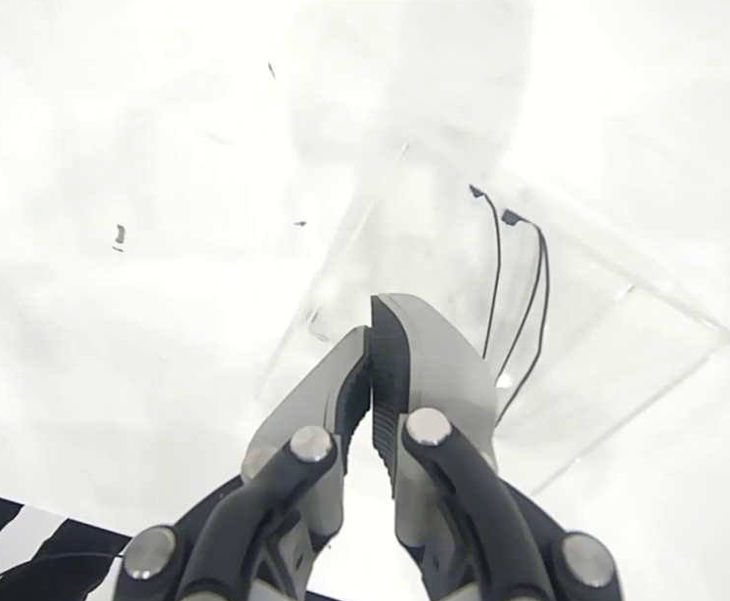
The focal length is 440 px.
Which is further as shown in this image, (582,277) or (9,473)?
(9,473)

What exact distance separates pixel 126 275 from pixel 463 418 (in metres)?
0.160

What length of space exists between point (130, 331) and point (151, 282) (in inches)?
1.24

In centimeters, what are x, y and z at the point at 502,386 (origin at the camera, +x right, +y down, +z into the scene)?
(5.4, 3.4, 16.8)

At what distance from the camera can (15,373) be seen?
22.8cm

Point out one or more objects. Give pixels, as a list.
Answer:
- clear shallow tray [645, 347]

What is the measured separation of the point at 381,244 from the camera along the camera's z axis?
0.155 m

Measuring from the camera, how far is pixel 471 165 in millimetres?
137

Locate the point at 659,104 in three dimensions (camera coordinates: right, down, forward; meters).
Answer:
(0.079, -0.052, 0.120)

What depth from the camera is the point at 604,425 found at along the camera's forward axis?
0.544ft

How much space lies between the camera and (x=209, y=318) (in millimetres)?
185

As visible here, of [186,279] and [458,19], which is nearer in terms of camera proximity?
[458,19]

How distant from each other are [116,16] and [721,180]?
18.6cm

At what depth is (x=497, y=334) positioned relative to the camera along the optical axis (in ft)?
0.523

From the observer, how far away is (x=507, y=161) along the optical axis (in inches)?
5.27

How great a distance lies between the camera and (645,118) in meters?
0.122

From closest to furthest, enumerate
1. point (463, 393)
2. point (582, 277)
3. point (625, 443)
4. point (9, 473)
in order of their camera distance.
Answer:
point (463, 393) < point (582, 277) < point (625, 443) < point (9, 473)

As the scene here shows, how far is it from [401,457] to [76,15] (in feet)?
0.547
